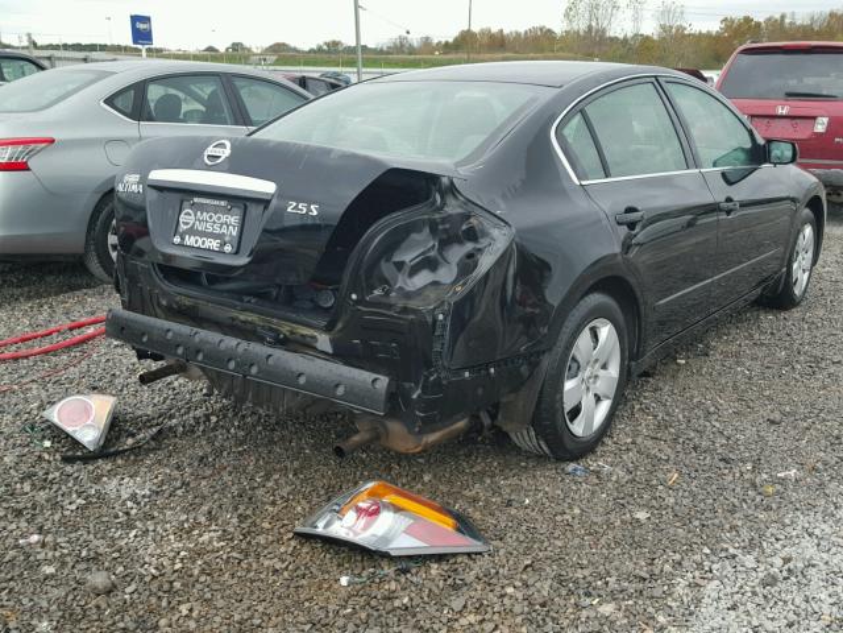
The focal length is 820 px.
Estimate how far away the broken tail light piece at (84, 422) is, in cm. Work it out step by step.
Opposite edges: (42, 413), (113, 413)
Real span ≈ 29.9 cm
Span in the image = 113 − 42 = 71 px
Depth = focal length × real span / span in the image = 820 × 29.9 / 71 = 345.3 cm
